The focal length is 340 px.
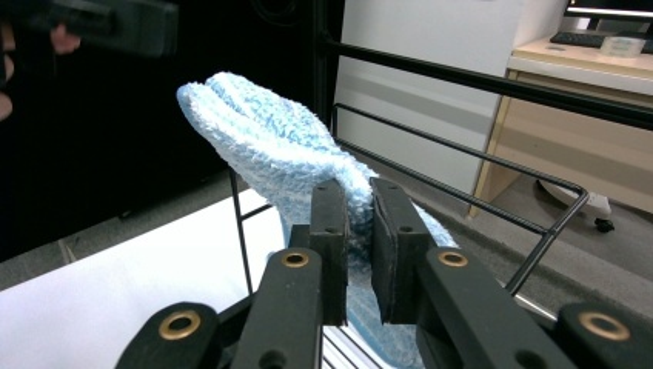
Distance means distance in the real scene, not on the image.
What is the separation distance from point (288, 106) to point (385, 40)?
1.457m

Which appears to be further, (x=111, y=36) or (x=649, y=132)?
(x=649, y=132)

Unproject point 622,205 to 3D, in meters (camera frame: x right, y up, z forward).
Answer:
(1.394, -0.093, 1.551)

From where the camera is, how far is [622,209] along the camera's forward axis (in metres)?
1.528

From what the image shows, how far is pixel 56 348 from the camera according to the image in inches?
14.67

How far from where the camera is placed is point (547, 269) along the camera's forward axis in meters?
1.249

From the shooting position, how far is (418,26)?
1.312m

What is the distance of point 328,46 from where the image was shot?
1356mm

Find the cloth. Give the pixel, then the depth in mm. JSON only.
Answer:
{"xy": [270, 154], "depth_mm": 119}

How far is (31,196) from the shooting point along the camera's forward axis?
1.186 m

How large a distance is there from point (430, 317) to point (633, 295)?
1542mm

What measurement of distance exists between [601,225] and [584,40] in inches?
29.94

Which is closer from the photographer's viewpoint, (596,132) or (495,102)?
(596,132)

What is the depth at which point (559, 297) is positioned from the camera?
3.760 ft

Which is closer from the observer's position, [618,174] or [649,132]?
[649,132]

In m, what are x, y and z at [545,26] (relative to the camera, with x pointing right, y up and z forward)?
(0.831, 0.598, 1.246)

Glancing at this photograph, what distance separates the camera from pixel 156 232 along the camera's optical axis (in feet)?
1.764

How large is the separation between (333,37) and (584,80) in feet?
2.903
